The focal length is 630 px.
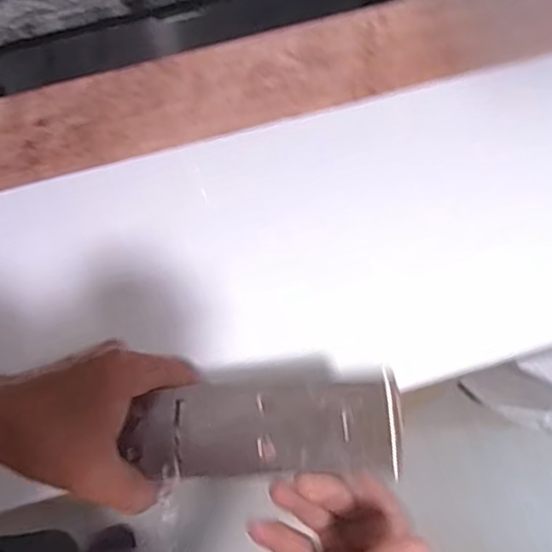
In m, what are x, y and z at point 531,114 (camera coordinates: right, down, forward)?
(0.244, -0.157, 0.598)

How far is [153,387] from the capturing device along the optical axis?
37.5 centimetres

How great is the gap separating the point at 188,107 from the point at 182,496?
0.93 meters

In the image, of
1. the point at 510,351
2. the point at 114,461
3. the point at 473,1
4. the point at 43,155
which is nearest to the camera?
the point at 114,461

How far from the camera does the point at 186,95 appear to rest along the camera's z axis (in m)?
0.61

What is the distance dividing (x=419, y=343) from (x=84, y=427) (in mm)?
275

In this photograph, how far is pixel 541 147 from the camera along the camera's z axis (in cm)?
59.1

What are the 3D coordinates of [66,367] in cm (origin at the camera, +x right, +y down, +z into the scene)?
(-12.5, 5.3, 37.6)

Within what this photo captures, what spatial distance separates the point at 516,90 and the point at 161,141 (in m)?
0.35

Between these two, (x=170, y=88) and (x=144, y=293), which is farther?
(x=170, y=88)

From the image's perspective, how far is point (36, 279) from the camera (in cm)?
54.3

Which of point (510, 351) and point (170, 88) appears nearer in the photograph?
point (510, 351)

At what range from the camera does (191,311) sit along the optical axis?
21.06 inches

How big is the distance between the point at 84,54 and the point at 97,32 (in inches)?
1.62

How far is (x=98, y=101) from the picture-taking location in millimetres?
605

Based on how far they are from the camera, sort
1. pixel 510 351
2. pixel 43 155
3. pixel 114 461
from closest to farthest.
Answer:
1. pixel 114 461
2. pixel 510 351
3. pixel 43 155

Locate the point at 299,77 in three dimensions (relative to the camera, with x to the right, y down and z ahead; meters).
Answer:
(0.024, -0.204, 0.623)

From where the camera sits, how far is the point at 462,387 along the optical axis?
1.19m

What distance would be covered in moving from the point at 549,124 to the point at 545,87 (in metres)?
0.04

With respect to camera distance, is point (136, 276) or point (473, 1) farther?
point (473, 1)

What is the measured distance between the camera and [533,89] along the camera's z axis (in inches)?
23.68

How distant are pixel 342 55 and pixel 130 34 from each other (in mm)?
305

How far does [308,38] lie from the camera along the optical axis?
0.64 m
